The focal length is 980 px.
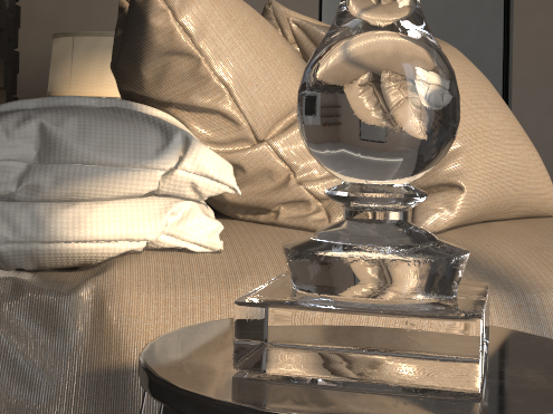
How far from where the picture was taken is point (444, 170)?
1.66 meters

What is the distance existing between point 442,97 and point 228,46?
3.03 feet

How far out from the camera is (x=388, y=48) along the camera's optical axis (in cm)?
70

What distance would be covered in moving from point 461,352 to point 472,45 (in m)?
4.39

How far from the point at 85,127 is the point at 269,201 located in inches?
14.1

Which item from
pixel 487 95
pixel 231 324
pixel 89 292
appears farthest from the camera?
pixel 487 95

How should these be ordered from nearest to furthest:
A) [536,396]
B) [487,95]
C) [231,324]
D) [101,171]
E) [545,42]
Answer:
1. [536,396]
2. [231,324]
3. [101,171]
4. [487,95]
5. [545,42]

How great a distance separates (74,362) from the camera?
125 cm

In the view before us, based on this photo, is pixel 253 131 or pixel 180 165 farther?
pixel 253 131

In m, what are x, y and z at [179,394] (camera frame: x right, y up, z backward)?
(-0.06, -0.12, -0.66)

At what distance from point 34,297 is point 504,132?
922mm

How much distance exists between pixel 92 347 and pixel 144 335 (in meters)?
0.07

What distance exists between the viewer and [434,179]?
1.65m

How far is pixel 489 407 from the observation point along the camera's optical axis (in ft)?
2.10

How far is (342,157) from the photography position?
71 cm

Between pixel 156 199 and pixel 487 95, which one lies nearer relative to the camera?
pixel 156 199

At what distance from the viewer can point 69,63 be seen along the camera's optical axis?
11.1ft

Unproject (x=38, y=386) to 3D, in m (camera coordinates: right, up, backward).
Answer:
(-0.29, -0.22, -1.22)

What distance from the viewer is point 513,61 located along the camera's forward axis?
16.0 feet

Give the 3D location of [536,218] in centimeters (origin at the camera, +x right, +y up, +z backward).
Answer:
(51, -2, -194)

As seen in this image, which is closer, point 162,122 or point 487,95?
point 162,122

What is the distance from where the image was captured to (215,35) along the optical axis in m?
1.58

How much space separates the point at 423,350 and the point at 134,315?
65 centimetres
